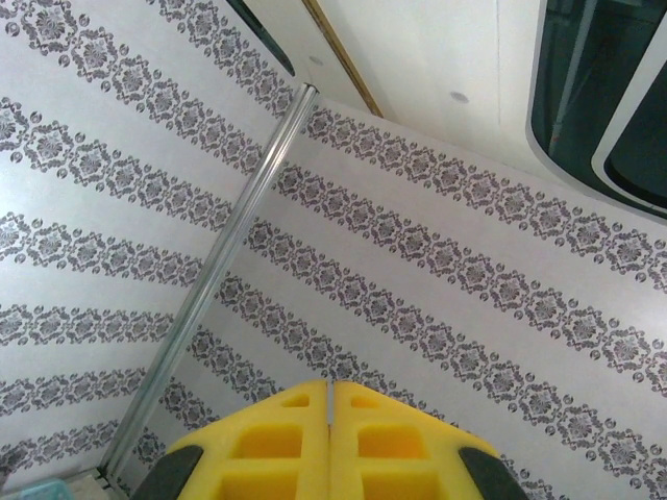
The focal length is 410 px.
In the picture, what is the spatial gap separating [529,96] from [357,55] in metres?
1.274

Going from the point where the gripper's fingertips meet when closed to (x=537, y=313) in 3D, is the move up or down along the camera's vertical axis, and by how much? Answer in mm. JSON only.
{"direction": "down", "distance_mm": 61}

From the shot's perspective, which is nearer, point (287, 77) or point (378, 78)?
point (287, 77)

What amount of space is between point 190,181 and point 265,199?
18.0 centimetres

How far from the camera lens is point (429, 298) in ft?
2.367

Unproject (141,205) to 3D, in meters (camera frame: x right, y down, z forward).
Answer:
(-0.313, -0.081, 0.689)

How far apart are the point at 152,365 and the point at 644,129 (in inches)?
112.43

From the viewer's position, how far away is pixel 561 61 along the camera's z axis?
2.301m

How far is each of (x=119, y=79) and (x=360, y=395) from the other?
2.057ft

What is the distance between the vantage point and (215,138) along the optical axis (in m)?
0.751

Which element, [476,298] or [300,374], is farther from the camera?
[300,374]

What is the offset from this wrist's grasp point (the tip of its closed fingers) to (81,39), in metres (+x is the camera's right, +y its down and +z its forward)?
(-0.307, -0.302, 0.413)

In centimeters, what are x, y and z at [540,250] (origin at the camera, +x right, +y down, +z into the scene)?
(34.8, -0.5, 66.3)

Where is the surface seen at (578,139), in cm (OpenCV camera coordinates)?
(177.5, -80.5, 285.4)

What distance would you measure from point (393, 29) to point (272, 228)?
2.182 meters

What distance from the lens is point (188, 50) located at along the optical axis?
62.8 cm

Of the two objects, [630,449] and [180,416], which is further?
[180,416]

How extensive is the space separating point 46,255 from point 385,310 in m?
0.550

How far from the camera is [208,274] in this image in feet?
2.888

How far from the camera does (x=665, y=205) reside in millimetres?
2818

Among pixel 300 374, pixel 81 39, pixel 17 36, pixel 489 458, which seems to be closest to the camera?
pixel 489 458

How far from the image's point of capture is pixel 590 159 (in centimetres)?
300.2

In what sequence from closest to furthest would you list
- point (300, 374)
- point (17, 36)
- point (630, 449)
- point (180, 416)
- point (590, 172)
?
point (17, 36), point (630, 449), point (300, 374), point (180, 416), point (590, 172)

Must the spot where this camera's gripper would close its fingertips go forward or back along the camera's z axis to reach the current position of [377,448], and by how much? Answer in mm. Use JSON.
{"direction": "back", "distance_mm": 20}

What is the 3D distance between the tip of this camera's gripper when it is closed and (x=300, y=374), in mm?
732

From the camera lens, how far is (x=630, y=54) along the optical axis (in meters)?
2.032

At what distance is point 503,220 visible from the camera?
691 millimetres
